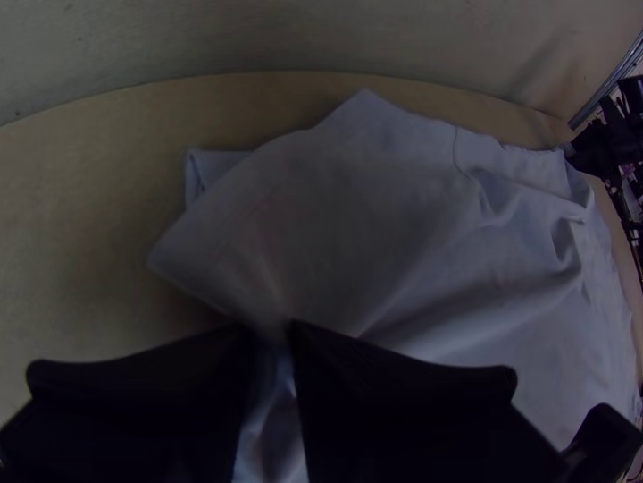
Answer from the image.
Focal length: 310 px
- How far would I have to move to get from point (112, 252) to the t-shirt at (398, 214) in a straight line? Roughly is fine.
- ~13 centimeters.
- From the camera, how far is point (157, 60)? Roughly is fine.
- ~15 centimeters.
- How far back from the lens is point (457, 205)? Roughly is fine.
- ~17 centimeters.
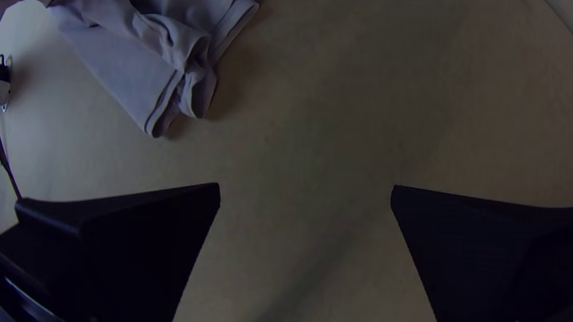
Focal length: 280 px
- How far would I have to move to get from point (310, 42) to the t-shirt at (139, 34) in a straight line? Roughly is fine.
- ~16 centimeters.
- From the camera, how far is the t-shirt at (139, 34)? Roughly is fine.
- ~21 centimeters.
- How far back from the lens is point (310, 42)? Roughly is fine.
- ~24 centimeters.
